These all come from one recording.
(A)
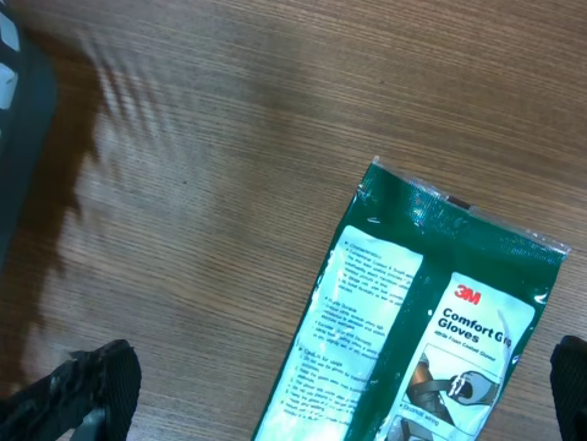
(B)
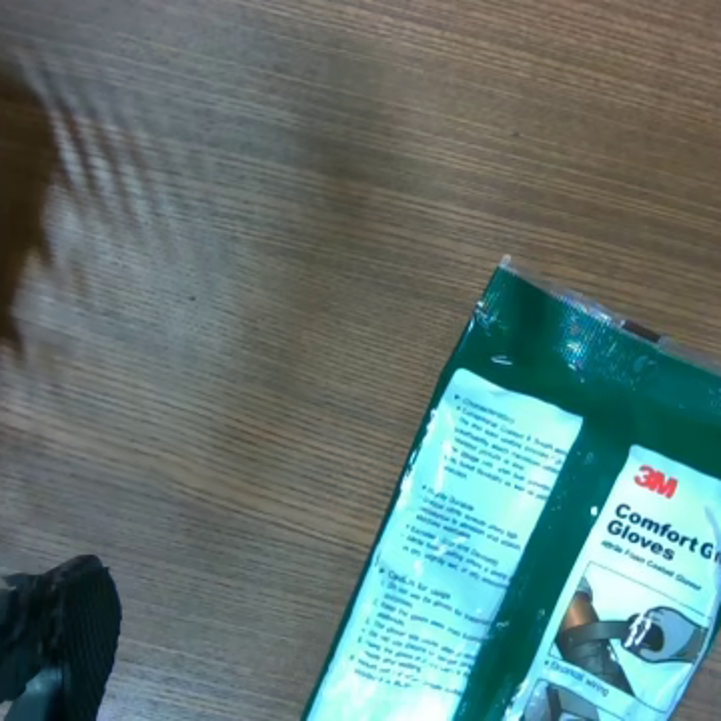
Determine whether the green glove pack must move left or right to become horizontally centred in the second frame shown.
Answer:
left
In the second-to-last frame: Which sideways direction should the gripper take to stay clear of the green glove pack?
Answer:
left
